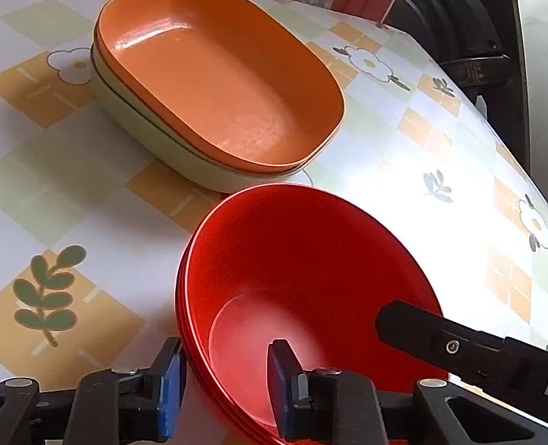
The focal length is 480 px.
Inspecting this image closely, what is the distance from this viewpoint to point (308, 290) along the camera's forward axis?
0.22 m

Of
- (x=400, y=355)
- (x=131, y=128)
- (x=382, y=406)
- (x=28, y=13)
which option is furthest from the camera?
(x=28, y=13)

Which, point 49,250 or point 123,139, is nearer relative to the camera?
point 49,250

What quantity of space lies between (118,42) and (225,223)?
0.15 meters

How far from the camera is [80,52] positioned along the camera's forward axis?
0.965ft

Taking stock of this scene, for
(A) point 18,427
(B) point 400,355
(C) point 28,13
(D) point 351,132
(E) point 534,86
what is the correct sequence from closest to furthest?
(A) point 18,427 → (B) point 400,355 → (C) point 28,13 → (D) point 351,132 → (E) point 534,86

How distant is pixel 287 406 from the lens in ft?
0.35

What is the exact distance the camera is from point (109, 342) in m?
0.19

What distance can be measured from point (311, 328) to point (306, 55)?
20.0 centimetres

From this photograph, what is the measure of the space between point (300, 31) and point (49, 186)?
1.069ft

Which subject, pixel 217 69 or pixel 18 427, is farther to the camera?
pixel 217 69

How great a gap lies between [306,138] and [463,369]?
188mm

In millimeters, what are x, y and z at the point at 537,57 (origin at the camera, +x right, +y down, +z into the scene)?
(596, -366, 917)

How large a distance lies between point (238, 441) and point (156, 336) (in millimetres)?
58

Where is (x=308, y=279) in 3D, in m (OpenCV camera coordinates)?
(0.016, 0.026, 0.222)

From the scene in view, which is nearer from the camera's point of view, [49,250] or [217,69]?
[49,250]

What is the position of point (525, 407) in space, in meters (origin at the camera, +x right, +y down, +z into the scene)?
(0.080, 0.056, 0.128)

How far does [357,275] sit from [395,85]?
0.31m

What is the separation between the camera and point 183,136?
0.23 meters

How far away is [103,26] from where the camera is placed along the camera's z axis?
239 millimetres

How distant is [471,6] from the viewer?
0.72 metres

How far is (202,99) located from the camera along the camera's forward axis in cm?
28.6

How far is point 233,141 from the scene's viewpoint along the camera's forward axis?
28.0 centimetres
